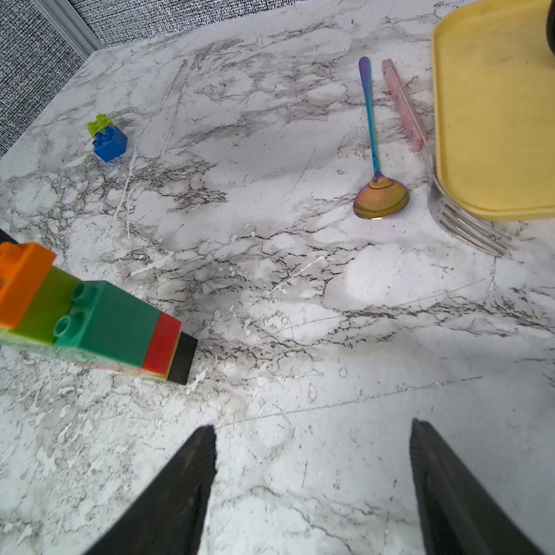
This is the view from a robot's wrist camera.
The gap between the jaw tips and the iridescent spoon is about 7 inches.
